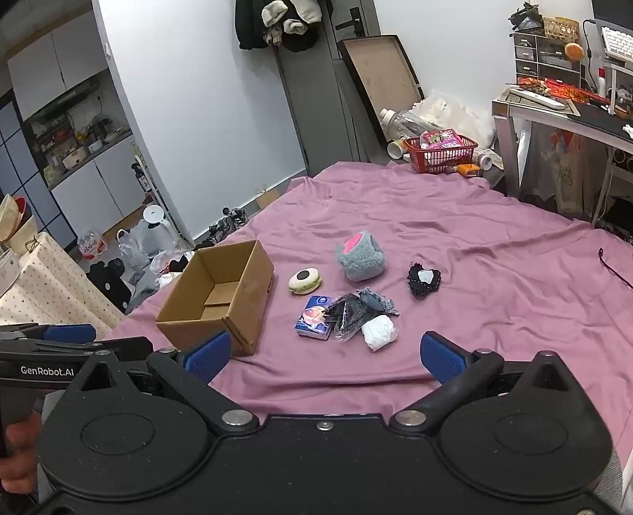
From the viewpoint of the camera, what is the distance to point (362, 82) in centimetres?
87.4

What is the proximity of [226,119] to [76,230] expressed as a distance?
5.913ft

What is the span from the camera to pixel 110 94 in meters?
1.999

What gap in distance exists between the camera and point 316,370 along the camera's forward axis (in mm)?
404

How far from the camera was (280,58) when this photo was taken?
58.72 inches

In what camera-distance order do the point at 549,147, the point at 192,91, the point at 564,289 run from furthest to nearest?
the point at 192,91
the point at 549,147
the point at 564,289

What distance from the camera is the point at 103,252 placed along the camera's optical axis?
6.652ft

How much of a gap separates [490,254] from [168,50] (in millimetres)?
1644

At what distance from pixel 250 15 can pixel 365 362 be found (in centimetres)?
164.0

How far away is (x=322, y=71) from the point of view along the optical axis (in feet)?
4.469

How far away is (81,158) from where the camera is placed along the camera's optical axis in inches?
70.81

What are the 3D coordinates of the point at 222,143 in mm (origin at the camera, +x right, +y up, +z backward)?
(-582, 672, -1526)

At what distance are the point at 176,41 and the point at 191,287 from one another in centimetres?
139.2

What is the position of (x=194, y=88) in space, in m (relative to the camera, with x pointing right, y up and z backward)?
(-0.695, 0.921, -1.270)

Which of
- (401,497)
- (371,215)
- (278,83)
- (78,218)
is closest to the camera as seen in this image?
(401,497)

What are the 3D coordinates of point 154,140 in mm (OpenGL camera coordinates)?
(-878, 620, -1247)

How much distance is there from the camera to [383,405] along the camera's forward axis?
336 millimetres

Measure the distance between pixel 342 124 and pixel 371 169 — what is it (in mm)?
848

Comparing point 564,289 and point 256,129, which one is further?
point 256,129

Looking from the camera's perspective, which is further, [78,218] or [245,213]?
[78,218]

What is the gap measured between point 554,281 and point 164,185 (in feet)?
5.442

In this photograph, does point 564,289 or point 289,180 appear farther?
point 289,180

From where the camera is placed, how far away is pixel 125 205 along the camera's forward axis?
87.38 inches
